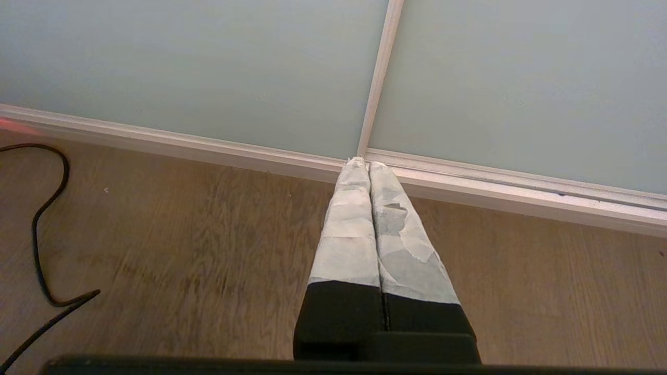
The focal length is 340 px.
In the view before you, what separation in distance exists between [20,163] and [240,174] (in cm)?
49.3

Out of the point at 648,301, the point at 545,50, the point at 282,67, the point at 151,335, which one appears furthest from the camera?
the point at 648,301

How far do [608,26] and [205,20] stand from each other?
0.500 m

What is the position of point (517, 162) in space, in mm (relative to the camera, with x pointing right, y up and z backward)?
(366, 54, -672)

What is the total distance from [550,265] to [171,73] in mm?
841

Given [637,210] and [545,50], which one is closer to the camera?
[545,50]

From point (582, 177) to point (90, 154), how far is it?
108.9 centimetres

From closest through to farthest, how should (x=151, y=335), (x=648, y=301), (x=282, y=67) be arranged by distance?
(x=282, y=67)
(x=151, y=335)
(x=648, y=301)

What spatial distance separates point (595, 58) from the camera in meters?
0.432

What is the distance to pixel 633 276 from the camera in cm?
73.2

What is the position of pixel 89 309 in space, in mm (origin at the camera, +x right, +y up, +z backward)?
(-472, -229, -637)

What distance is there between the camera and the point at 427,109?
1.816ft

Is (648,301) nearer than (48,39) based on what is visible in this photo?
No

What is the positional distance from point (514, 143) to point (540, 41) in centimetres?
23.5

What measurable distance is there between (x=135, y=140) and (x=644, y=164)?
1.049 meters

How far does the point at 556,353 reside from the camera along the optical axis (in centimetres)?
65.8

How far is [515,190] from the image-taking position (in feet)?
2.465

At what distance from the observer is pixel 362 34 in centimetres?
43.2

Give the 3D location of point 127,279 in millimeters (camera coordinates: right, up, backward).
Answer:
(-413, -179, -662)

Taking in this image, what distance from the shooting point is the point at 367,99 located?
541 millimetres

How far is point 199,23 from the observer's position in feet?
1.474

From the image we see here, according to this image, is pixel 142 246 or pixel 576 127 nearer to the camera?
pixel 576 127

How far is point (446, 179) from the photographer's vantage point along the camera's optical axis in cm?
74.3
